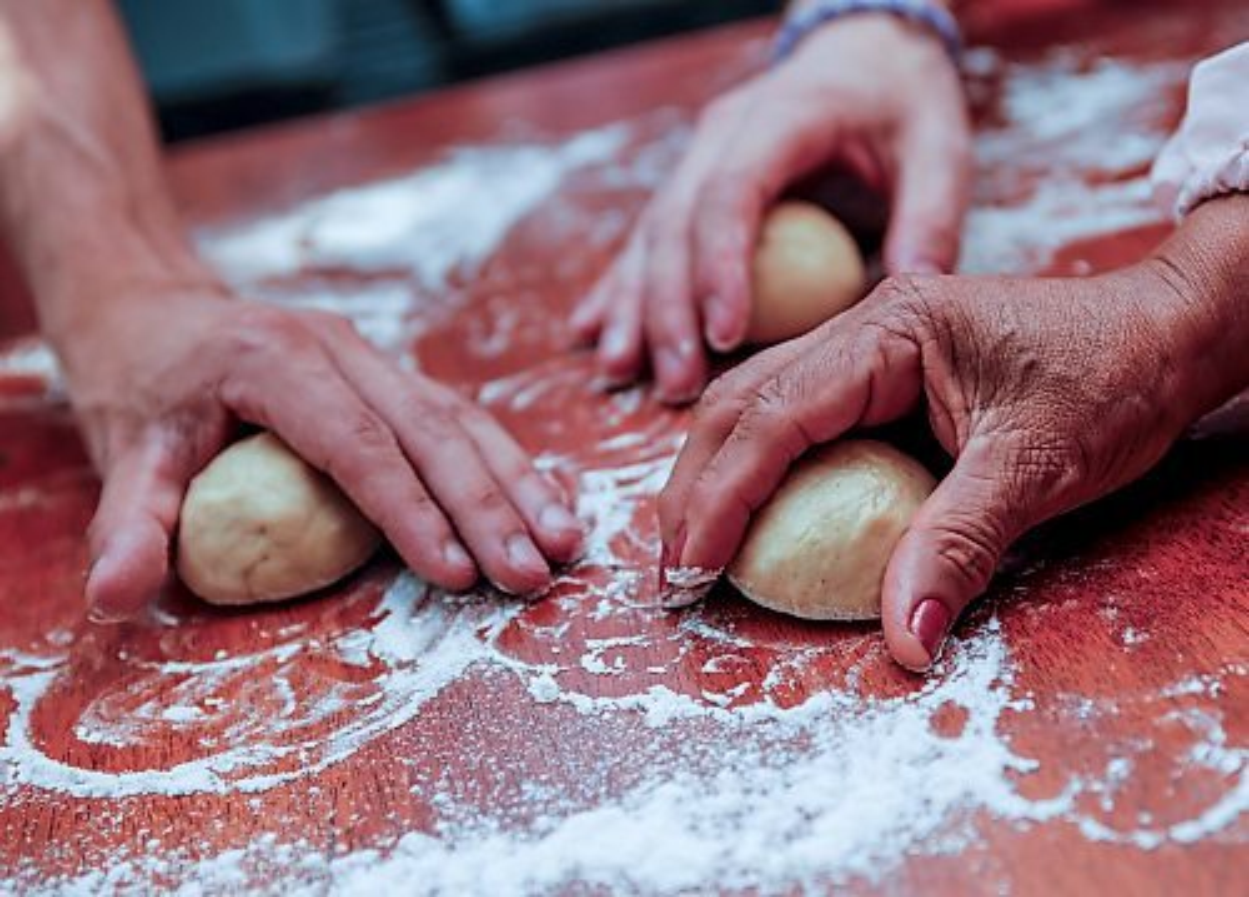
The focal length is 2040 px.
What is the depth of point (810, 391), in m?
0.590
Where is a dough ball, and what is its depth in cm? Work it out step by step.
Pixel: (830, 530)
Edge pixels: (763, 605), (903, 455)
Apparent size = √((903 − 763)² + (605 − 455)²) = 205 px
Physical size ≈ 6.0 cm
Depth = focal length × physical size / apparent size = 2040 × 6.0 / 205 = 59.7 cm
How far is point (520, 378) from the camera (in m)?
0.789
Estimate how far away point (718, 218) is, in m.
0.748
